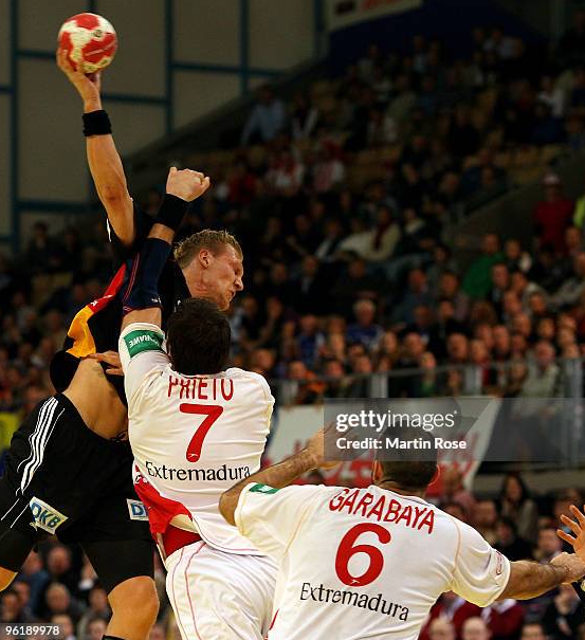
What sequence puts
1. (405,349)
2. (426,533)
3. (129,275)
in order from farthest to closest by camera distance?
(405,349) → (129,275) → (426,533)

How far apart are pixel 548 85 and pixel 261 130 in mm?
9541

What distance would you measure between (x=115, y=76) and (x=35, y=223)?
361cm

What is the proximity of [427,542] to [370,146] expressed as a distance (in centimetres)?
3275

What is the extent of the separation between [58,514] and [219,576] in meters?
1.69

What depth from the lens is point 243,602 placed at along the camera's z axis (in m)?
10.8

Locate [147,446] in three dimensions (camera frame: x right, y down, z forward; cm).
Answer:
(-54, 47, 1102)

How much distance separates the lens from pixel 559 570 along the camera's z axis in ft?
34.0

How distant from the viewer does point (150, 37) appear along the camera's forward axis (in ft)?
163

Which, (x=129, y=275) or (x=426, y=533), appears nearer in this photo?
(x=426, y=533)

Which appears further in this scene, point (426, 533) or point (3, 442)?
point (3, 442)

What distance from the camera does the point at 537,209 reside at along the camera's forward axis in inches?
1314

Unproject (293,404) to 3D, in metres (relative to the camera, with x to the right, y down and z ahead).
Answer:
(0.01, 0.79, 27.84)

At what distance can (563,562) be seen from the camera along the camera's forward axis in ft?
34.5

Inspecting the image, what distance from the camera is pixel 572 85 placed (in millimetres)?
38157

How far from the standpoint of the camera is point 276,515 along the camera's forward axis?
10.0 metres

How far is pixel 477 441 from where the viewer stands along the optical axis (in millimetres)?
25734

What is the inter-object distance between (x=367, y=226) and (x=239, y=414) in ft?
86.8

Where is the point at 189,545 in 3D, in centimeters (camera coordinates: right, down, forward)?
(-38, 84, 1112)

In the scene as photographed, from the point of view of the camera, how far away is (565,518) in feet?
33.7

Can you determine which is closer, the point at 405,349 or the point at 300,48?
the point at 405,349

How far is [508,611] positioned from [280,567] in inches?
507

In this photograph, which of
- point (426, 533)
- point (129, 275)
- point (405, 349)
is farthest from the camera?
point (405, 349)
